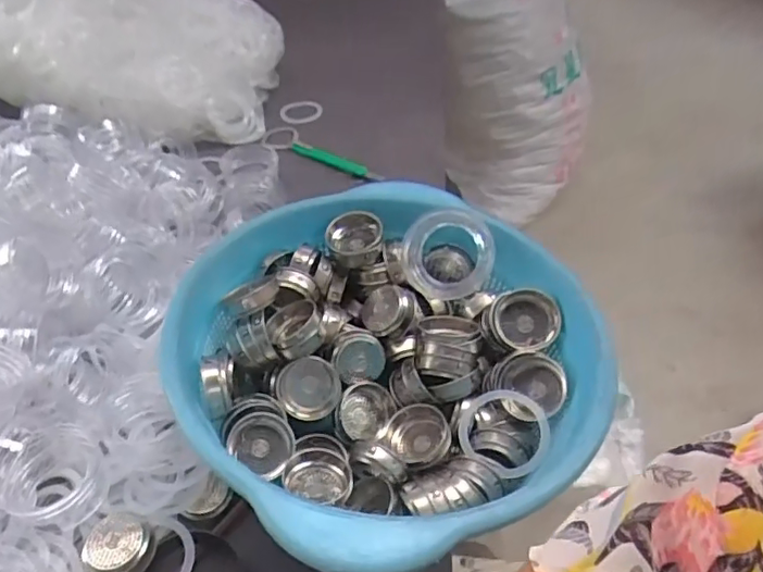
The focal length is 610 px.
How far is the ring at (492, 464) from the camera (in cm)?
41.0
